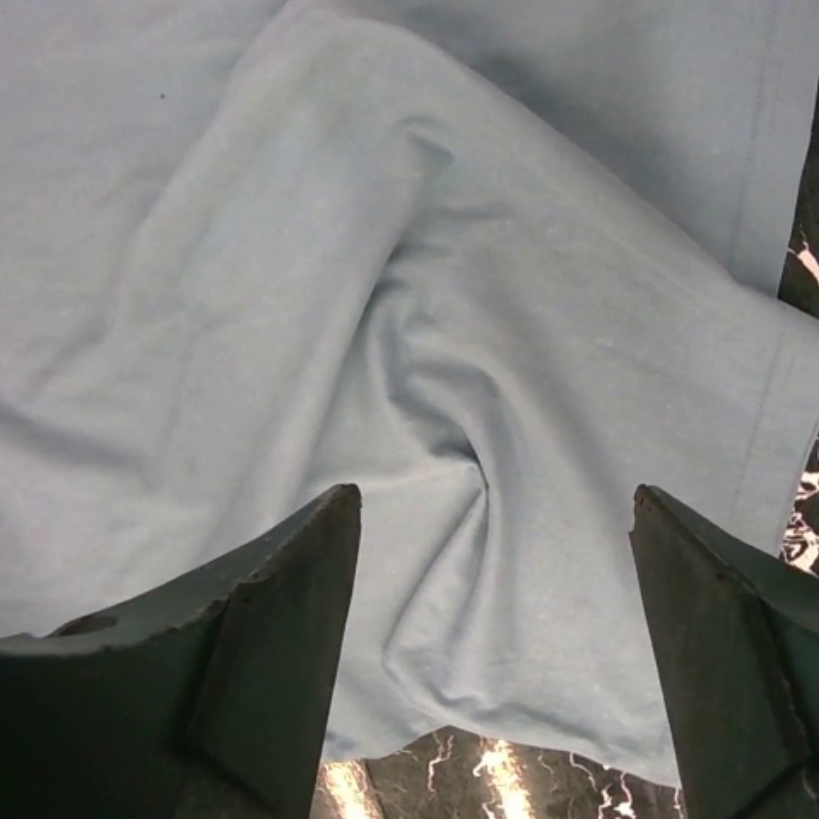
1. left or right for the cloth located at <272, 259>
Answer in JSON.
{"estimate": "left"}
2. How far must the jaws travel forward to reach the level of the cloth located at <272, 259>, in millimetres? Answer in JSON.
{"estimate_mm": 174}
